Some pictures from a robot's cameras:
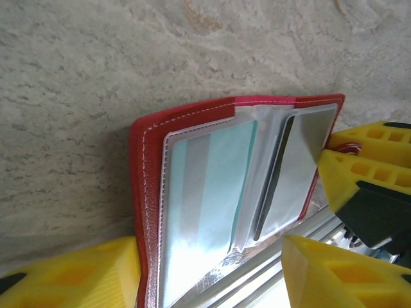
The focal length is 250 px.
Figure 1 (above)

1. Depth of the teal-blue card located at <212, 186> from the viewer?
About 116 mm from the camera.
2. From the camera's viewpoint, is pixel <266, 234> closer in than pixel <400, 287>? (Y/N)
N
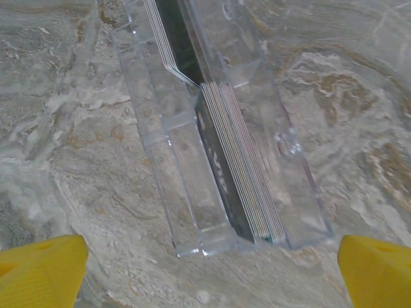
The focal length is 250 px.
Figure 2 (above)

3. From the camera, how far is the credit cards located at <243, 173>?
It's 126 mm away.
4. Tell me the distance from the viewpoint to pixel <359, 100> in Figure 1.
The depth is 208 mm.
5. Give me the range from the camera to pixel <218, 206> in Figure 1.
The camera is 126 mm from pixel <218, 206> in Figure 1.
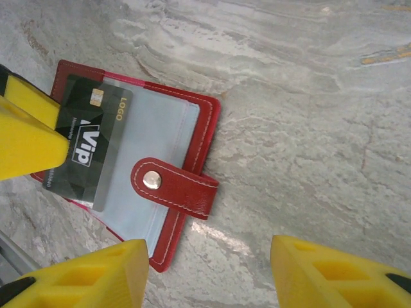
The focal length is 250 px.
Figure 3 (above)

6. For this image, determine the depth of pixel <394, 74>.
It's about 99 mm away.
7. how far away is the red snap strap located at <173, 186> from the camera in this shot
The camera is 129 mm from the red snap strap located at <173, 186>.
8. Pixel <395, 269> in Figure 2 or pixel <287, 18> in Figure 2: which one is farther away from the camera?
Probably pixel <287, 18> in Figure 2.
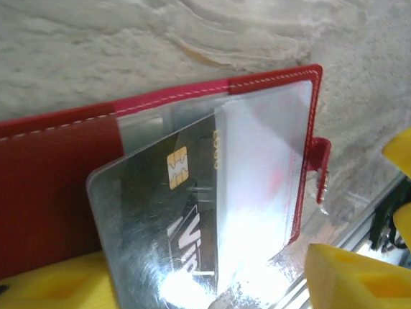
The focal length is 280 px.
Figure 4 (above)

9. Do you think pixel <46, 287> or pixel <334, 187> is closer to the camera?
pixel <46, 287>
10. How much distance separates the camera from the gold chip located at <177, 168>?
The camera is 79 mm from the gold chip located at <177, 168>.
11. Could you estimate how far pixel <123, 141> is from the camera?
77 mm from the camera.
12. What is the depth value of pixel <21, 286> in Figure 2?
Somewhere near 63 mm.
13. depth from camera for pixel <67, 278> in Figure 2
Depth: 82 mm.
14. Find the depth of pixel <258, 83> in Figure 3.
That's 128 mm.
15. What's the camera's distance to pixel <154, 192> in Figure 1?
About 92 mm.
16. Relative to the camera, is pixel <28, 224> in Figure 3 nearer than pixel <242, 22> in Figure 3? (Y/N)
N
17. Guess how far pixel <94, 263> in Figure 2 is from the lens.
I'd estimate 228 mm.
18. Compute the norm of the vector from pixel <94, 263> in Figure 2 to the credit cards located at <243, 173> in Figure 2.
Just about 182 mm.
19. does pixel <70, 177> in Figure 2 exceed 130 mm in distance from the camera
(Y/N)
Y
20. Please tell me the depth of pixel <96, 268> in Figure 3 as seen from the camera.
Depth: 71 mm.
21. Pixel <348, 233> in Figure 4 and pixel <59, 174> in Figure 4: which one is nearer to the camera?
pixel <59, 174> in Figure 4
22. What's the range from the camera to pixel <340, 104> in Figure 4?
It's about 168 mm away.
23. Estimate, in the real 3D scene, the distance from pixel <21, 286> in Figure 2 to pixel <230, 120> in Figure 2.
102 mm
